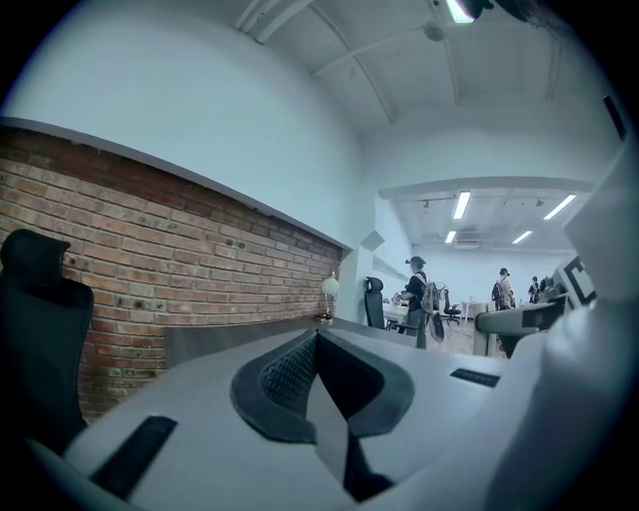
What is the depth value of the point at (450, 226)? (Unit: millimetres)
The camera is 3549 millimetres from the point at (450, 226).
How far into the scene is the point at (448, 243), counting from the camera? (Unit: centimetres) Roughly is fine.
Roughly 432 centimetres from the viewpoint.
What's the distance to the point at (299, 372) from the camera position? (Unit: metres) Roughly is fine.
Estimated at 0.08 metres.
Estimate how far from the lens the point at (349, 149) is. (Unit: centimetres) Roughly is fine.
Approximately 149 centimetres.
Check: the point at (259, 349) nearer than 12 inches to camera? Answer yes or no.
No
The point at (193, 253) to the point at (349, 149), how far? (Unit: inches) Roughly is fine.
Roughly 70 inches in a straight line.
